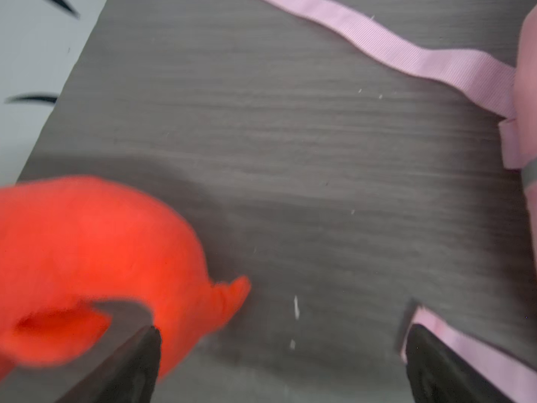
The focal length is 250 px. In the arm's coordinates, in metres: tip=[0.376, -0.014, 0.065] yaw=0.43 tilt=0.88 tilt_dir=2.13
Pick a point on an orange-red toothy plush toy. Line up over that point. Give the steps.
Orange-red toothy plush toy: at (17, 254)
Where the gripper would land: (289, 334)
Offset right in the image: about -0.108 m
Offset up in the image: about 0.032 m
Image right, in the arm's axes = (cos(yaw), sin(yaw)) = (cos(0.43), sin(0.43)) = (0.909, 0.417)
Image up, in the arm's axes = (-sin(yaw), cos(yaw)) = (-0.417, 0.909)
Move = offset right * image right + offset up * image up = -0.108 * (0.909, 0.417) + 0.032 * (-0.417, 0.909) = (-0.112, -0.016) m
Goal = tip + move = (0.376, -0.014) + (-0.112, -0.016) = (0.264, -0.030) m
Distance to move = sqrt((-0.112)^2 + (-0.016)^2) = 0.113 m
Lined up before moving (within 0.02 m)? 0.113 >= 0.02, so no
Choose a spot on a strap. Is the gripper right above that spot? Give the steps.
Strap: at (465, 68)
Where the gripper would land: (289, 334)
Offset right in the image: about 0.121 m
Offset up in the image: about 0.147 m
Image right, in the arm's axes = (cos(yaw), sin(yaw)) = (cos(0.43), sin(0.43)) = (0.909, 0.417)
Image up, in the arm's axes = (-sin(yaw), cos(yaw)) = (-0.417, 0.909)
Move = offset right * image right + offset up * image up = 0.121 * (0.909, 0.417) + 0.147 * (-0.417, 0.909) = (0.049, 0.184) m
Goal = tip + move = (0.376, -0.014) + (0.049, 0.184) = (0.425, 0.170) m
Distance to move = sqrt(0.049^2 + 0.184^2) = 0.190 m
Lined up (within 0.02 m)? 0.190 >= 0.02, so no
